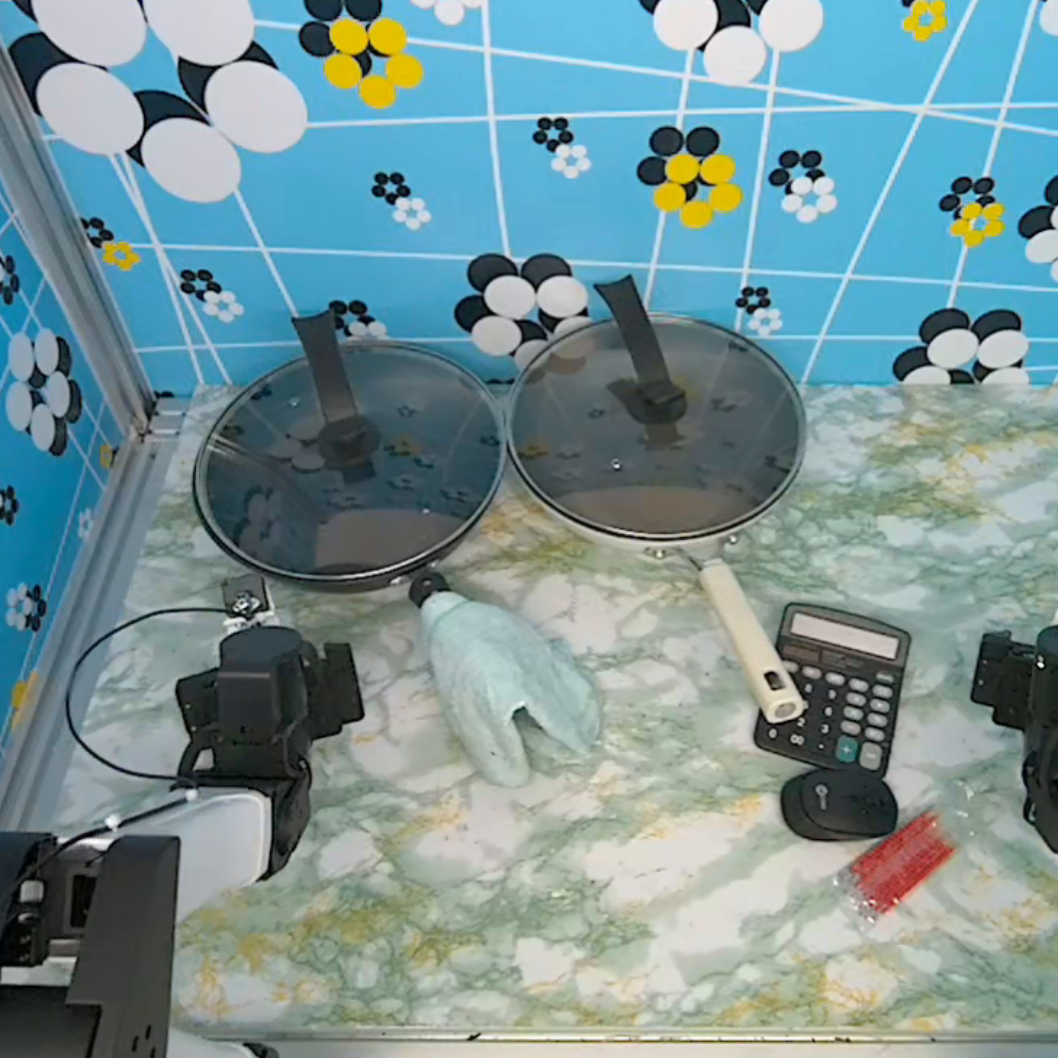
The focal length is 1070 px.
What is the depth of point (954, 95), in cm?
98.5
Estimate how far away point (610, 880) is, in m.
0.886
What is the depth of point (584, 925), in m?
0.865
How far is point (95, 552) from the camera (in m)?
1.158
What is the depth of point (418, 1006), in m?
0.826
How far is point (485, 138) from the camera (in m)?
1.014
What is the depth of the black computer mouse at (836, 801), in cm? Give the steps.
Actual size ≈ 10.6 cm
Opposite edges: (775, 801), (897, 801)
Size in pixels = 897 - 775 = 122 px
Distance = focal length × actual size / size in pixels = 1070 × 10.6 / 122 = 93.0 cm
